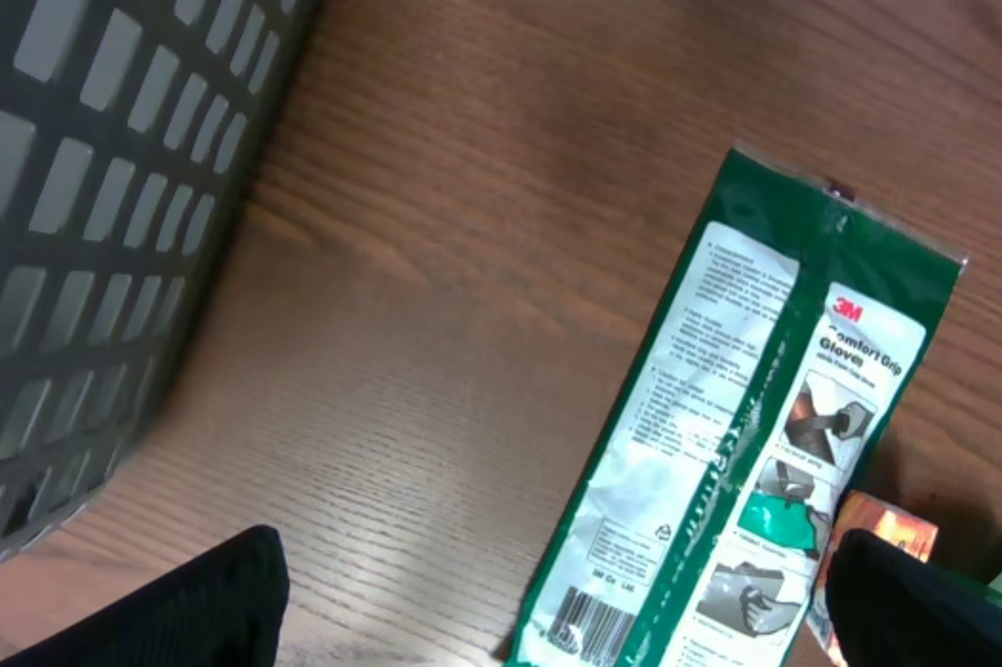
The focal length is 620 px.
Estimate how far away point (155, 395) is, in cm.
28.6
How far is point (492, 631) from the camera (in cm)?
31.8
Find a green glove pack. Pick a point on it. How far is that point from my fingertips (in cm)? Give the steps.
Where the fingertips would meet: at (546, 563), depth ≈ 9.5 cm
Green glove pack: at (808, 292), depth ≈ 31.2 cm
Forward = object depth − fingertip depth = 31.2 − 9.5 = 21.7 cm
Right of the fingertips ≈ 13.0 cm
Down from the fingertips ≈ -6.0 cm
Distance = √(forward² + right² + down²) = √(21.7² + 13.0² + (-6.0)²) = 26.0 cm
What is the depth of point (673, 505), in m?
0.31
